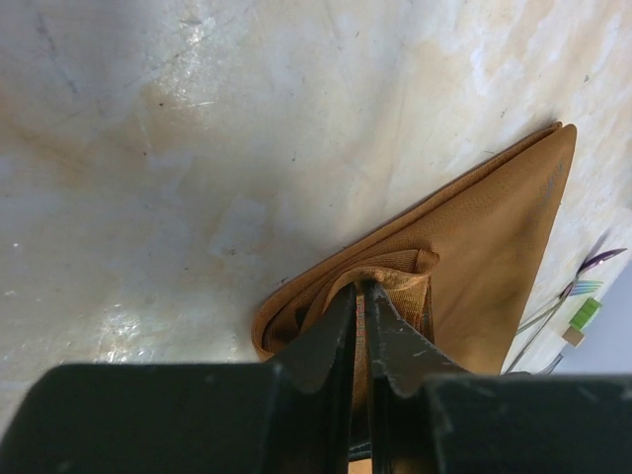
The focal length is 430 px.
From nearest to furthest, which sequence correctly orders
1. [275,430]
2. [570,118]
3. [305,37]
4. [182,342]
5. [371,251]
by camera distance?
1. [275,430]
2. [305,37]
3. [182,342]
4. [371,251]
5. [570,118]

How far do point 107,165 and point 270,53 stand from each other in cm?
3.7

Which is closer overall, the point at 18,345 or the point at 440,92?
the point at 18,345

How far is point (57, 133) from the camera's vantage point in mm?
73

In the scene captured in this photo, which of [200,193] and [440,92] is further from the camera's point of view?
[440,92]

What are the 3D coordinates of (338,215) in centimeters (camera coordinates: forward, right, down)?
(12.9, 0.7, -0.6)

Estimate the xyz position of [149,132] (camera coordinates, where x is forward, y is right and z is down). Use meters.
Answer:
(0.082, -0.030, -0.019)

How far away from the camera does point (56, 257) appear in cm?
8.5

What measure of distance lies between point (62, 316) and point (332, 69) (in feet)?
0.257

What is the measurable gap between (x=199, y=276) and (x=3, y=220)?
4.3cm

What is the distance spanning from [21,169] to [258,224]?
2.00 inches

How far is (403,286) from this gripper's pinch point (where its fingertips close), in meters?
0.018

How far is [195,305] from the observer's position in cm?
11.4

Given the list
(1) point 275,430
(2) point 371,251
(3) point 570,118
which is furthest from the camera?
(3) point 570,118

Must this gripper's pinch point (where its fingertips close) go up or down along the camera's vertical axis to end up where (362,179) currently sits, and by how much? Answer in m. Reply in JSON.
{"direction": "up", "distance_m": 0.036}

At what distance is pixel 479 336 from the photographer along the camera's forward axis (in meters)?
0.245

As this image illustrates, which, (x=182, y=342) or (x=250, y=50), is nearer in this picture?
(x=250, y=50)

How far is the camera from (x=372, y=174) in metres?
0.128

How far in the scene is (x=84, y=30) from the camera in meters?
0.067

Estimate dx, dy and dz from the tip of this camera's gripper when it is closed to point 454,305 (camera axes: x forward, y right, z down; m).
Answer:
(0.059, 0.054, 0.015)

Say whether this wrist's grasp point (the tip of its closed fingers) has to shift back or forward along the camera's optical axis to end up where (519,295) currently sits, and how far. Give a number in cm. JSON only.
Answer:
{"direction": "forward", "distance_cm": 8.8}

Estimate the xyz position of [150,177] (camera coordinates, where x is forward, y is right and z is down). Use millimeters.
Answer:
(87, -32, -12)

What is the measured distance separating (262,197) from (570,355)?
909 millimetres

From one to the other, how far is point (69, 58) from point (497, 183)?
15.0 cm

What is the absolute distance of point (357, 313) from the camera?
4.97 inches

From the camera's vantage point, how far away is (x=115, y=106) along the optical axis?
0.076m

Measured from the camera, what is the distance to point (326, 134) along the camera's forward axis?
10.8 centimetres
